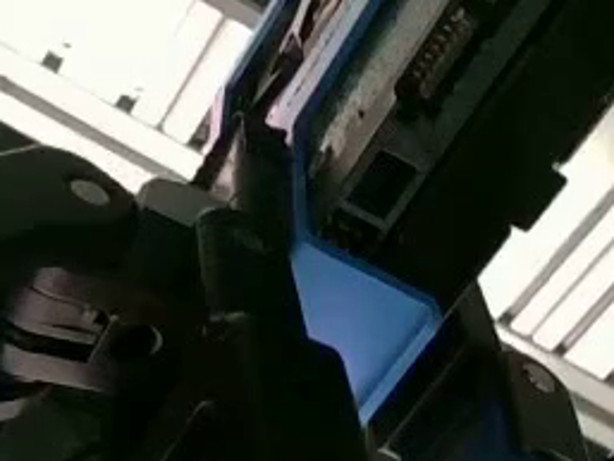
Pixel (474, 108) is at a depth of 114 mm.
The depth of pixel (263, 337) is 93 mm.
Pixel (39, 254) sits 98 mm from the camera.
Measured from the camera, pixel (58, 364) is 105 mm away.
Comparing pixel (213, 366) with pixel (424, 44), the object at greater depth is pixel (424, 44).
